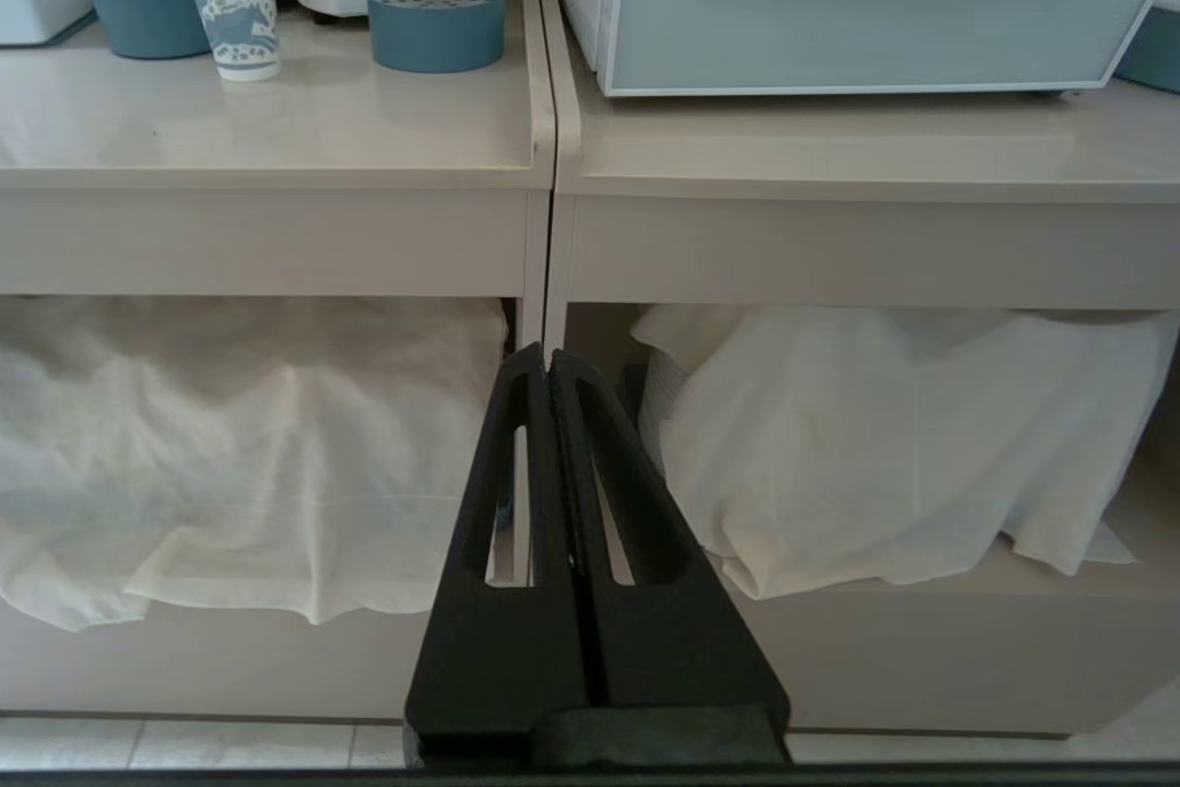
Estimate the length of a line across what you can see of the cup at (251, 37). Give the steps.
Real span ≈ 5.3 cm
Edges: (209, 41), (277, 36)
Span in pixels = √((277 - 209)² + (41 - 36)²) = 68 px
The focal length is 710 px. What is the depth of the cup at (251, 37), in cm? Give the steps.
Distance from the camera = focal length × real span / span in pixels = 710 × 5.3 / 68 = 55.3 cm
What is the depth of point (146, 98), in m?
0.55
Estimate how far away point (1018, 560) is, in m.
0.82
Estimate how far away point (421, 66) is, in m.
0.59
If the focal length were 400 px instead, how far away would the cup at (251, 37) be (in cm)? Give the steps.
Distance from the camera = focal length × real span / span in pixels = 400 × 5.3 / 68 = 31.2 cm
